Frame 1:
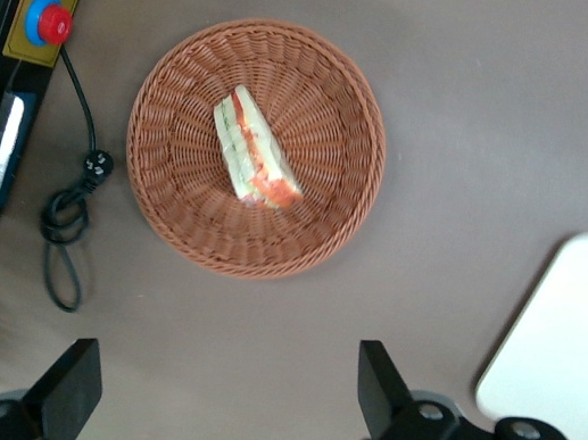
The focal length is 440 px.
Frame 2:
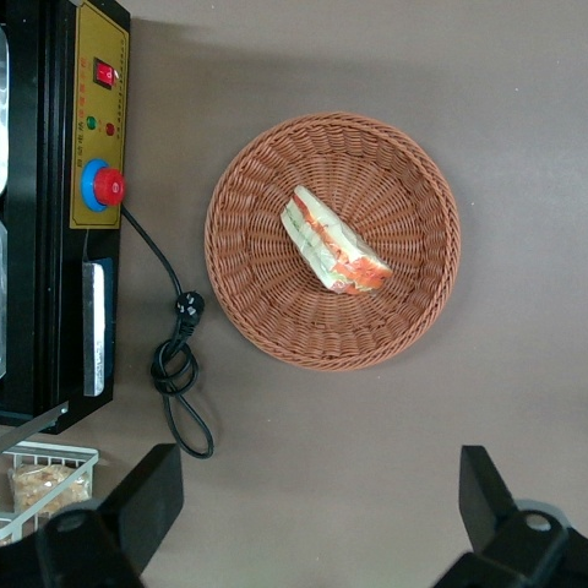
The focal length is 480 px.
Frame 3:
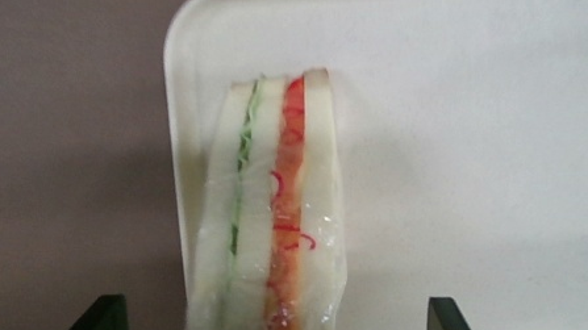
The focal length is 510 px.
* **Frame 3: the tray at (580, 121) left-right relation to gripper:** right
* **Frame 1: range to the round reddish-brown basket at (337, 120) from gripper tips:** 40 centimetres
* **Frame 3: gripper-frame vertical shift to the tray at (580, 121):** up by 5 centimetres
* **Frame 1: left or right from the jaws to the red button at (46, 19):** left
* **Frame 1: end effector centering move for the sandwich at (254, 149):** right by 0 centimetres, up by 6 centimetres
